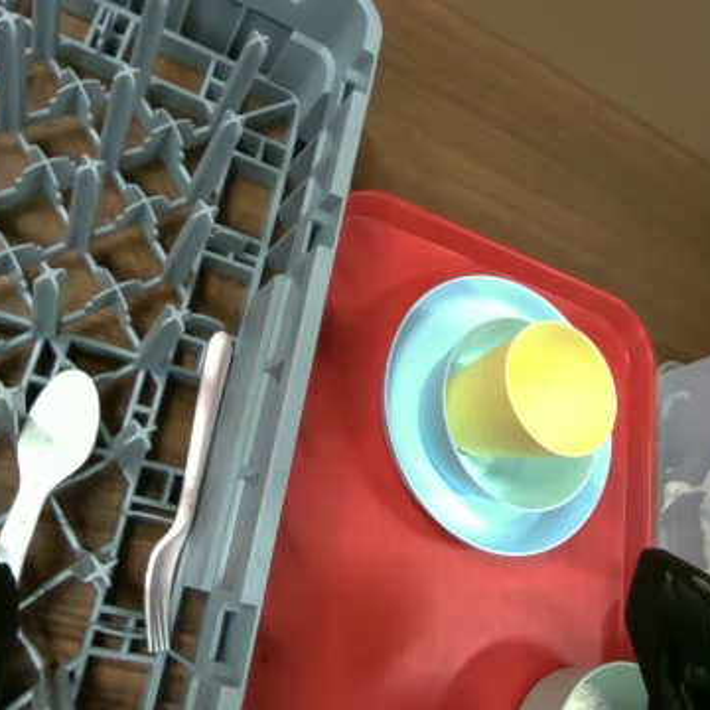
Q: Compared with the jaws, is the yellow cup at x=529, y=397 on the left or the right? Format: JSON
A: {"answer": "right"}
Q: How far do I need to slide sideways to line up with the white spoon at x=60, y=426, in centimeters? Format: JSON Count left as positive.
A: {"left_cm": 11.9}
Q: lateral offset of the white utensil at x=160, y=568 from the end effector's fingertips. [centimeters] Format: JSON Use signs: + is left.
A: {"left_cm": 7.9}
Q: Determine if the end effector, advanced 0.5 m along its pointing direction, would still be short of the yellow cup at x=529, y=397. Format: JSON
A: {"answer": false}
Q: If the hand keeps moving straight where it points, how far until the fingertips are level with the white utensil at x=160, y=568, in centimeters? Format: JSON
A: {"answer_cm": 16.5}
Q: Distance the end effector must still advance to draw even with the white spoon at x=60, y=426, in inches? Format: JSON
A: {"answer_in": 6.9}
